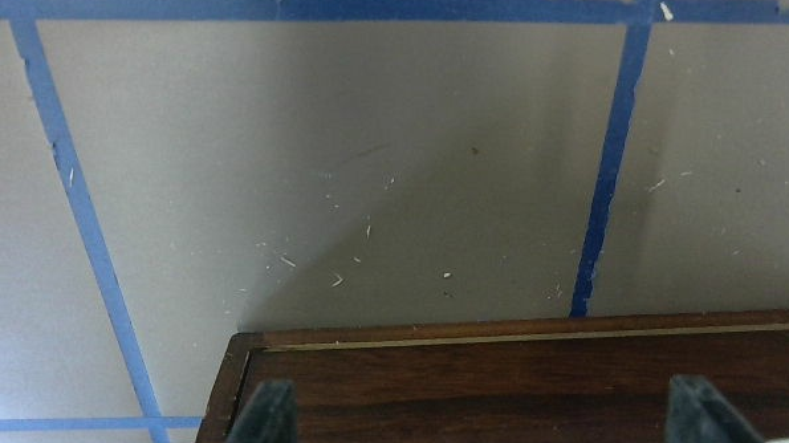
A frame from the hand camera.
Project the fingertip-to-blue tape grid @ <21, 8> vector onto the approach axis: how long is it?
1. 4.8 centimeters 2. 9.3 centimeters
2
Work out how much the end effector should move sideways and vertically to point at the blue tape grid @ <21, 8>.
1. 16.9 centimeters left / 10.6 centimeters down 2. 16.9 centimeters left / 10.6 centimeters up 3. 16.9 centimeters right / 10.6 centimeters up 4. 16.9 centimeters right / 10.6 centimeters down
2
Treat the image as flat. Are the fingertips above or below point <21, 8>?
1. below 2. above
1
